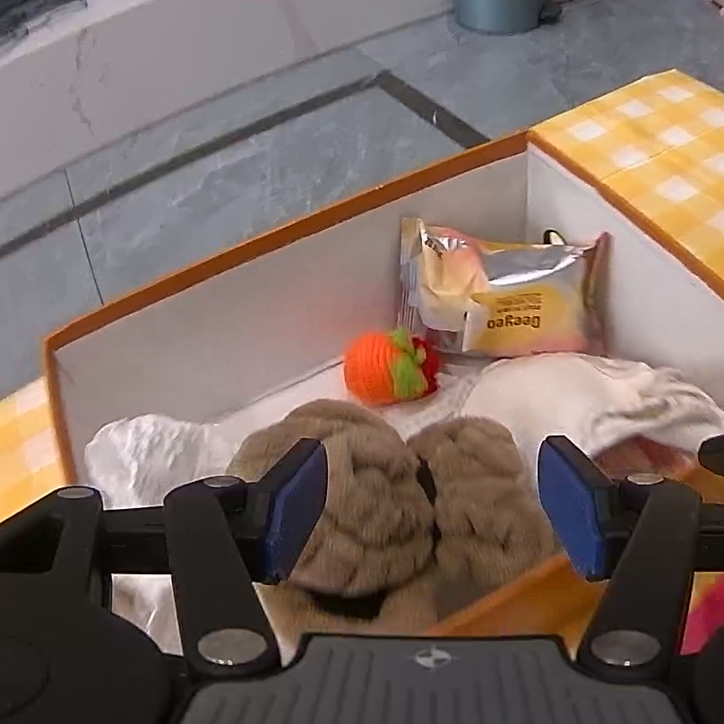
Camera-relative depth: does the crumpled white bag near (x=150, y=457) move closer or farther to get to the orange-rimmed box near (x=284, y=269)? Answer: farther
To end up at the snack packet, does the crumpled white bag near (x=150, y=457) have to move farther from the camera or closer to it? Answer: farther
If the robot picked up the orange-rimmed box near (x=284, y=269), which horizontal direction would it need to carry it to reach the snack packet? Answer: right
If the crumpled white bag near (x=150, y=457) stays put, which way does the snack packet go to reach it, right or left? Answer: left
If the robot picked up the orange crocheted ball, which horizontal direction would it need to carry it to reach the snack packet? Answer: right
